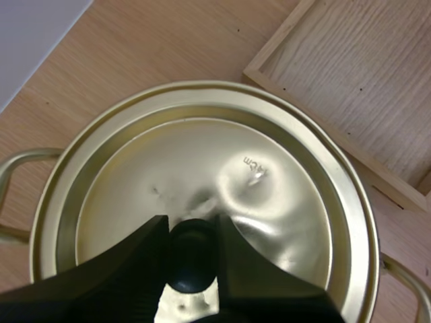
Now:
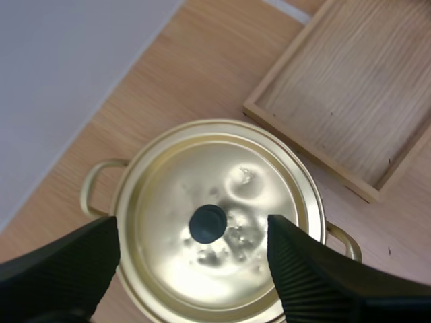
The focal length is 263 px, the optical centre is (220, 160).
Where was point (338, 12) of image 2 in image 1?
out of view
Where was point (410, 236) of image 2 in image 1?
out of view
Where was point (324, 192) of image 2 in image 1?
hidden
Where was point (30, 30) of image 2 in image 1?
out of view
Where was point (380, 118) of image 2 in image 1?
[425, 97]
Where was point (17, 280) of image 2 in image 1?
on the gripper
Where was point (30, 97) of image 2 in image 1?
out of view
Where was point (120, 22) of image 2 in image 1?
out of view
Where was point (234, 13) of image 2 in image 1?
out of view
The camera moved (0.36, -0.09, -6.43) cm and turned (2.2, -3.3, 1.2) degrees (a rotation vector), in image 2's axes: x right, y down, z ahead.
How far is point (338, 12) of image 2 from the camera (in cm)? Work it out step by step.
Same point in image 1: out of view, so can't triangulate
Depth by eye: about 24.5 cm
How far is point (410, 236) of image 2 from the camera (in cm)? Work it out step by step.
Same point in image 1: out of view, so can't triangulate
Depth by eye: about 22.9 cm
